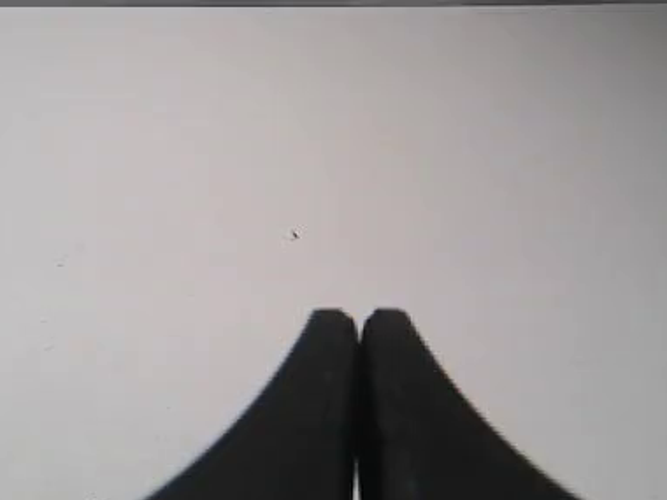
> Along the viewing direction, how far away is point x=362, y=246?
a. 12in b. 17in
b
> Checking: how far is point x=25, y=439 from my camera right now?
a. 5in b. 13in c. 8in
b
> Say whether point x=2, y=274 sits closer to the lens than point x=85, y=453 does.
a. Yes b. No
b
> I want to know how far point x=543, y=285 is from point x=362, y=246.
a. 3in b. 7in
a
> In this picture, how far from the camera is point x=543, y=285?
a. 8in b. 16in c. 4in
b
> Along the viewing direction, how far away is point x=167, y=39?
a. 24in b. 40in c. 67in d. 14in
a
